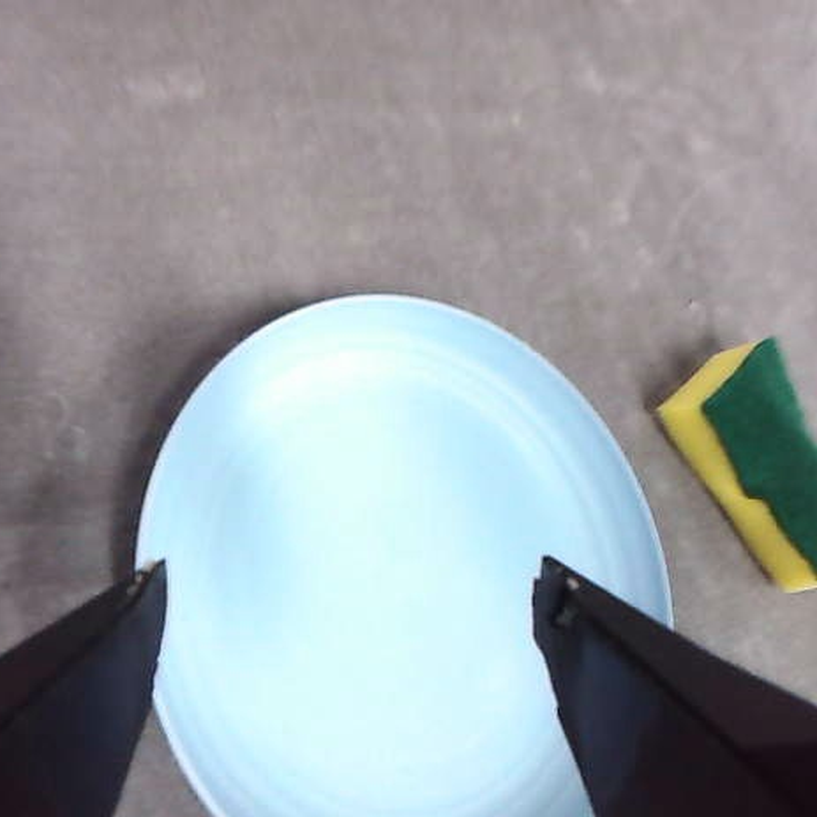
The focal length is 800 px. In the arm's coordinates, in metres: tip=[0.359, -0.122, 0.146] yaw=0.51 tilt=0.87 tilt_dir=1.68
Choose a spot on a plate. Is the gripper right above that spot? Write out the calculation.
Plate: at (367, 477)
Going straight down, the gripper lands at: (169, 677)
Error right in the image ≈ 0.064 m
Error up in the image ≈ 0.072 m
Image right, in the arm's axes = (cos(yaw), sin(yaw)) = (cos(0.51), sin(0.51)) = (0.873, 0.488)
Image up, in the arm's axes = (-sin(yaw), cos(yaw)) = (-0.488, 0.873)
Move = error right · image right + error up · image up = 0.064 · (0.873, 0.488) + 0.072 · (-0.488, 0.873) = (0.021, 0.094) m
Goal = tip + move = (0.359, -0.122) + (0.021, 0.094) = (0.380, -0.028) m
Distance to move = √(0.021² + 0.094²) = 0.096 m
Lined up (within 0.02 m)? 0.096 ≥ 0.02, so no
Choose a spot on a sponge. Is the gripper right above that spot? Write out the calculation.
Sponge: at (803, 510)
Going straight down, the gripper lands at: (169, 677)
Error right in the image ≈ 0.268 m
Error up in the image ≈ 0.079 m
Image right, in the arm's axes = (cos(yaw), sin(yaw)) = (cos(0.51), sin(0.51)) = (0.873, 0.488)
Image up, in the arm's axes = (-sin(yaw), cos(yaw)) = (-0.488, 0.873)
Move = error right · image right + error up · image up = 0.268 · (0.873, 0.488) + 0.079 · (-0.488, 0.873) = (0.195, 0.200) m
Goal = tip + move = (0.359, -0.122) + (0.195, 0.200) = (0.554, 0.078) m
Distance to move = √(0.195² + 0.200²) = 0.279 m
Lined up (within 0.02 m)? 0.279 ≥ 0.02, so no
